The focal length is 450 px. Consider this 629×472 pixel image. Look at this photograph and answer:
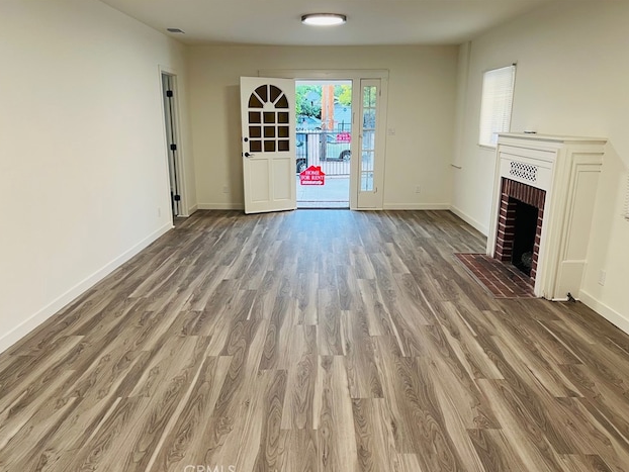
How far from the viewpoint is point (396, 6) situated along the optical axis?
4226mm

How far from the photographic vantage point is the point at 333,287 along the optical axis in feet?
13.0

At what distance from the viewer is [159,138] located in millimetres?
5629

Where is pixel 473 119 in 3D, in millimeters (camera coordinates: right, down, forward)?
(2216, -1618, 6236)

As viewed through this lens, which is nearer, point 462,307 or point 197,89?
point 462,307

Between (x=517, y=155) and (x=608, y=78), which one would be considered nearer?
(x=608, y=78)

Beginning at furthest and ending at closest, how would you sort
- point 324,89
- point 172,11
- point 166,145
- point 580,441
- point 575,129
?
point 324,89, point 166,145, point 172,11, point 575,129, point 580,441

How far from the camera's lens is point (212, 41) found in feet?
20.7

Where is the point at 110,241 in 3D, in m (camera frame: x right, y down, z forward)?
(-1.98, 0.05, 4.34)

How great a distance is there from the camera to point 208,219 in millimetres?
6606

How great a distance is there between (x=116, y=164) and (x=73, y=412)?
9.37 ft

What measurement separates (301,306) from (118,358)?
4.51 ft

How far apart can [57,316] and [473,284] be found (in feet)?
11.2

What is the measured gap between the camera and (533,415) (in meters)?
2.23

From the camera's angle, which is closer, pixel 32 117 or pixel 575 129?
pixel 32 117

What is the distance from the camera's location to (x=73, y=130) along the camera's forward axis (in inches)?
144

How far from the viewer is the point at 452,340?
3013 millimetres

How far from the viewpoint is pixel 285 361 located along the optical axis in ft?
9.02

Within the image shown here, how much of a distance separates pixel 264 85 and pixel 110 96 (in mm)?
2813

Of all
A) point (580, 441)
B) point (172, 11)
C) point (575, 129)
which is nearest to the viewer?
point (580, 441)

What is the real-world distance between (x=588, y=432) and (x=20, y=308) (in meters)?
3.43

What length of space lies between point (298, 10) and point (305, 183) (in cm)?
635

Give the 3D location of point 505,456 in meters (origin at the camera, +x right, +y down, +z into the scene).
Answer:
(0.84, 0.97, 1.97)
